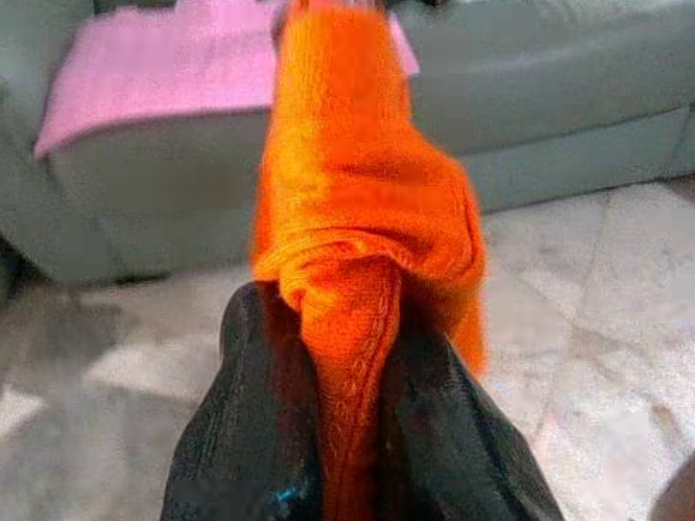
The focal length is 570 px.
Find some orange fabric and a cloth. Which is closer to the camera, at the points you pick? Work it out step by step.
Orange fabric: pixel (366, 219), depth ~ 7.3 cm
Cloth: pixel (197, 57), depth ~ 95.2 cm
Comparison: 7.3 < 95.2
Closer to the camera: orange fabric
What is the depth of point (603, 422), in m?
0.886
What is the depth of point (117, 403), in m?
1.028
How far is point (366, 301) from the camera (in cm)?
7.1
